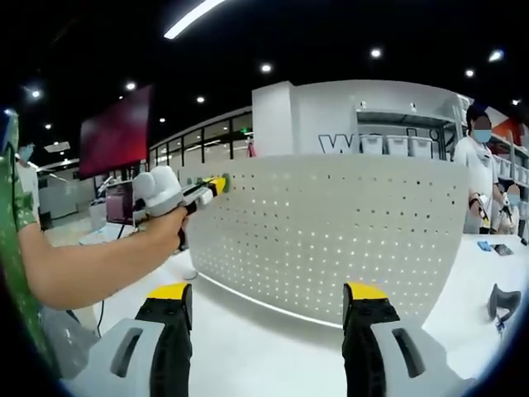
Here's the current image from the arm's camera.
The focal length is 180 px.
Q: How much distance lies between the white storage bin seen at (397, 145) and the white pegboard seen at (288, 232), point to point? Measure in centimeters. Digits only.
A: 201.8
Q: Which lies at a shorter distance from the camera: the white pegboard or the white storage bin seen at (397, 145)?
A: white pegboard
